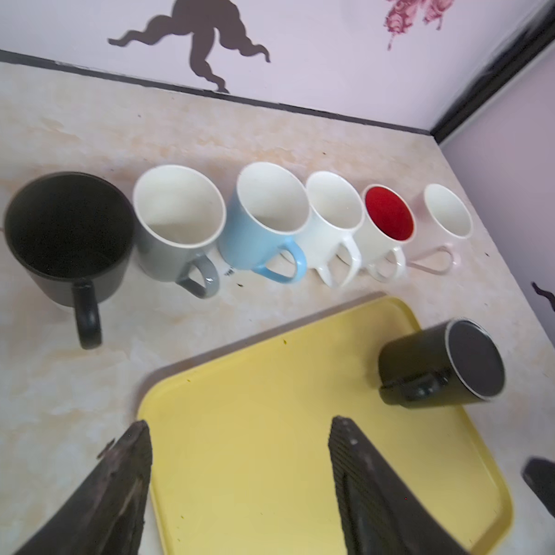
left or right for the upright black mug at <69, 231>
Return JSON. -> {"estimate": "left"}
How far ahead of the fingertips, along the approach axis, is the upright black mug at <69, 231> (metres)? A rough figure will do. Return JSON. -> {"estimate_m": 0.21}
